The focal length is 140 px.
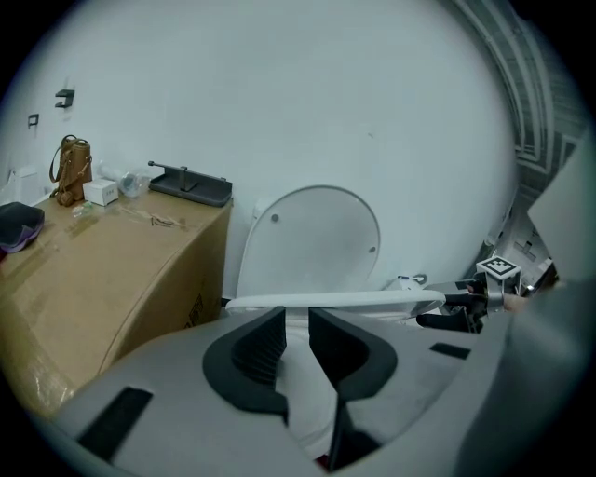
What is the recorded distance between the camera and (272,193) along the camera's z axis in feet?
1.555

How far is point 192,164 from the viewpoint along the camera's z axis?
0.384m

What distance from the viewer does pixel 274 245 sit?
0.309 meters

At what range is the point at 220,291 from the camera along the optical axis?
60.9cm

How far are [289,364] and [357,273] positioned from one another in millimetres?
425

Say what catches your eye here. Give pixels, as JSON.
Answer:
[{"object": "raised seat", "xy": [335, 300]}]

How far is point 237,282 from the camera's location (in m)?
0.659

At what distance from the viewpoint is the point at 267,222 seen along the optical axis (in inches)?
11.26

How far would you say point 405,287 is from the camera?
66.7cm

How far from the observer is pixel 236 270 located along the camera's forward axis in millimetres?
621

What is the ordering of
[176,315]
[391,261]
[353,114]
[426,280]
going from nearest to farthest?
[176,315] < [353,114] < [391,261] < [426,280]

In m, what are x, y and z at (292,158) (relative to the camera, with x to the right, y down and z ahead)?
(-0.014, -0.262, 0.426)

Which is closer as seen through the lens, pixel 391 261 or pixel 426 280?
pixel 391 261

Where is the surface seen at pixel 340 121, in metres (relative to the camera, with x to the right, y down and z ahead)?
(0.143, -0.389, 0.377)

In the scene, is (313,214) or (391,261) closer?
(313,214)

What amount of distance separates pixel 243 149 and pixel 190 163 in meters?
0.196

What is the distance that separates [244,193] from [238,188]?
0.025m

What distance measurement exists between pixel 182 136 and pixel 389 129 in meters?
0.734
